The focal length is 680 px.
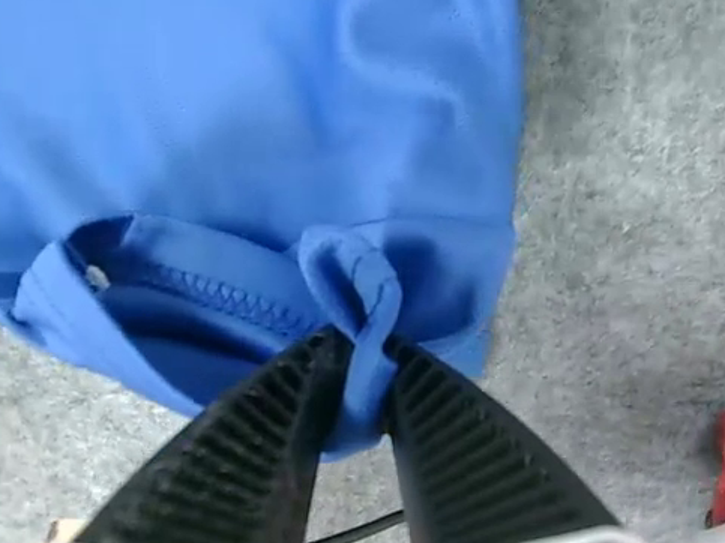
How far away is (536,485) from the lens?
0.300 ft

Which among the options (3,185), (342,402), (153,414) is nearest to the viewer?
(342,402)

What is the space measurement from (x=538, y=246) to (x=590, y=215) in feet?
0.06

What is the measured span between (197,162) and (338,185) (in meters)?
0.04

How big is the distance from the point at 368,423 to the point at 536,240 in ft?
0.30

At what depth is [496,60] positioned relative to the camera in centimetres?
16.3

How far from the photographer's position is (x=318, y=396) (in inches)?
4.61

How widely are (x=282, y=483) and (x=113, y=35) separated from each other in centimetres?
13.4

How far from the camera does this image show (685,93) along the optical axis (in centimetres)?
17.4

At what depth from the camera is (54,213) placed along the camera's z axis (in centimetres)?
20.1

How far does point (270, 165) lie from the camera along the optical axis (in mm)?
186

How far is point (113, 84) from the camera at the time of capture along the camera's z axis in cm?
18.5

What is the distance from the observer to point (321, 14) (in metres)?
0.17

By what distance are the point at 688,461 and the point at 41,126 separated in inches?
8.70

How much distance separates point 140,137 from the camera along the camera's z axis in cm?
18.9

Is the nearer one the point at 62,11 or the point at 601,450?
the point at 62,11

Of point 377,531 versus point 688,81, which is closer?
point 688,81

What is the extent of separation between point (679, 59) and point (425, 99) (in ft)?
0.22

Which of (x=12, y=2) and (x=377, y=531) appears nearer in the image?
(x=12, y=2)

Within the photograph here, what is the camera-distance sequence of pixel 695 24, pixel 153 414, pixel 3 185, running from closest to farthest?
pixel 695 24 → pixel 3 185 → pixel 153 414

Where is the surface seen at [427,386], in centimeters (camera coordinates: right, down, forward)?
(1.1, 2.0, 11.8)

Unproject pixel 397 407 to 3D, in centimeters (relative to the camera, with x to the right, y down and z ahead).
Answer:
(0.6, 2.3, 11.6)

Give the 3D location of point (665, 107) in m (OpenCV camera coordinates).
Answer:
(0.080, -0.044, 0.176)
